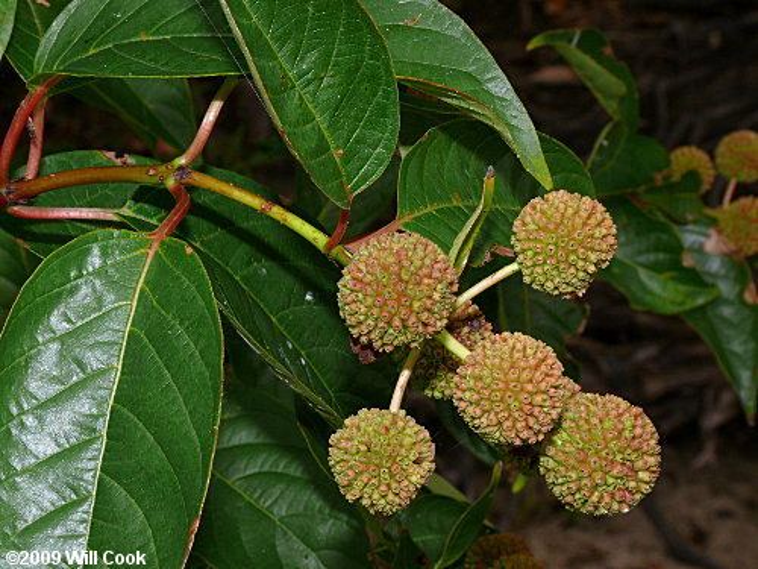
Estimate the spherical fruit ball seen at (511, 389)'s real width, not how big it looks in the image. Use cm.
About 1.9 cm.
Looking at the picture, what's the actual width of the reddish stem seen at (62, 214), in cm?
Close to 0.2 cm.
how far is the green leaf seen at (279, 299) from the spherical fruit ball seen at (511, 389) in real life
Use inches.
approx 2.3 in
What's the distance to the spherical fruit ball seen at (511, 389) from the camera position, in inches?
About 9.8 in.
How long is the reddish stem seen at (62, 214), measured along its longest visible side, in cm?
1.9 cm.
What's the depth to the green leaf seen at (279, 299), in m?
That's 0.291 m.
